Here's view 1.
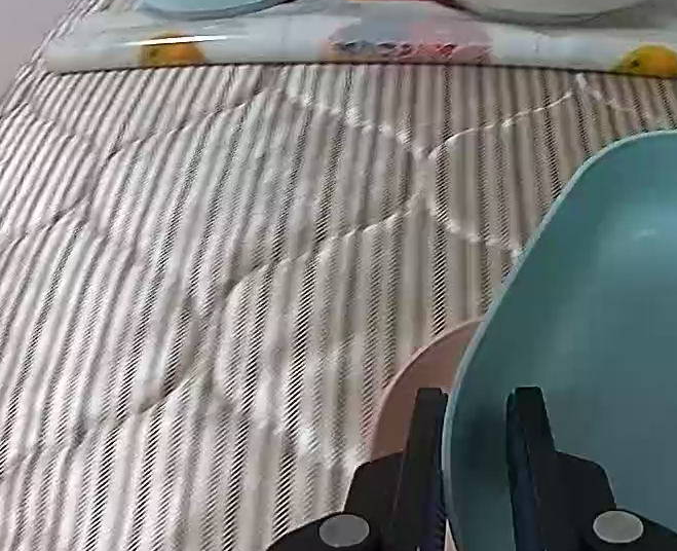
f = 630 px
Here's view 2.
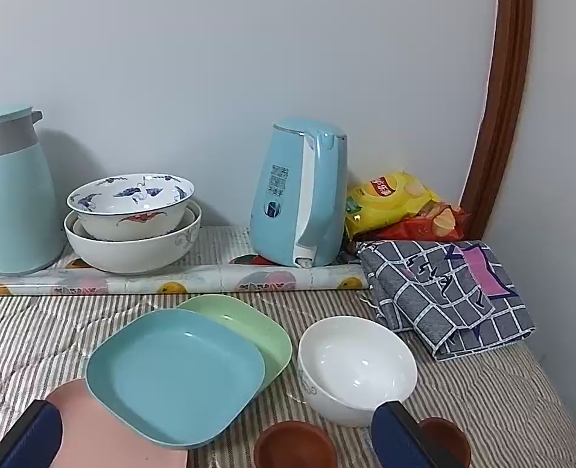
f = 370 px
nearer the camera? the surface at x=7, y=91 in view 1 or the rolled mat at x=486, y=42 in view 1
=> The rolled mat at x=486, y=42 in view 1
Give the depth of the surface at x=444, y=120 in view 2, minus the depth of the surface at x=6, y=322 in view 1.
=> 443 millimeters
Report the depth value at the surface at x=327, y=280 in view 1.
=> Around 235 millimeters
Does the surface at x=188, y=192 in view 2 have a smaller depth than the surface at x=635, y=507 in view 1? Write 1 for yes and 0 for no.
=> 0
